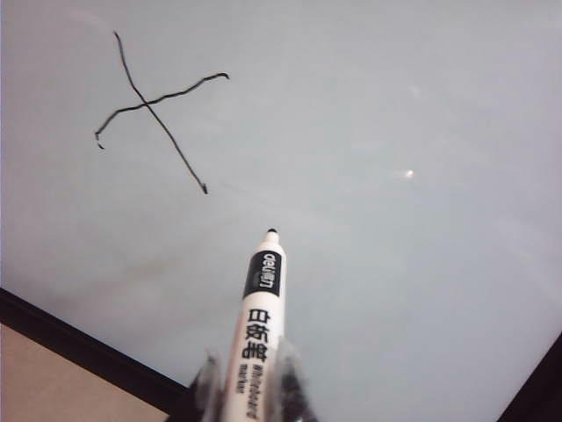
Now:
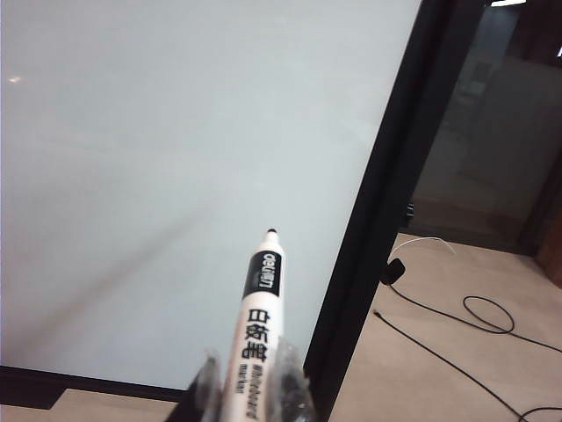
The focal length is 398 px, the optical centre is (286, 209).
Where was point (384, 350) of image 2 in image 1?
out of view
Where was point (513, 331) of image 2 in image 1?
out of view
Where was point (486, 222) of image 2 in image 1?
out of view
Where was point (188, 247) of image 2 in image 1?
[373, 338]
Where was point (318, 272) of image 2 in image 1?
[492, 396]
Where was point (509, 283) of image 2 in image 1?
out of view
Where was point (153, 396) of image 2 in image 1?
out of view
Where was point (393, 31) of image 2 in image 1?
out of view
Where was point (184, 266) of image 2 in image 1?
[364, 354]
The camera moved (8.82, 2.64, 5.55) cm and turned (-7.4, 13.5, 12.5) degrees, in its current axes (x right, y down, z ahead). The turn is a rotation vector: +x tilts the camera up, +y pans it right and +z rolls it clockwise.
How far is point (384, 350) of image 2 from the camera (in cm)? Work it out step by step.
In image 1: out of view, so can't triangulate
Estimated depth ≈ 159.0 cm
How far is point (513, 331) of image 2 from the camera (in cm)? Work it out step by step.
In image 1: out of view, so can't triangulate
Estimated depth ≈ 189.6 cm
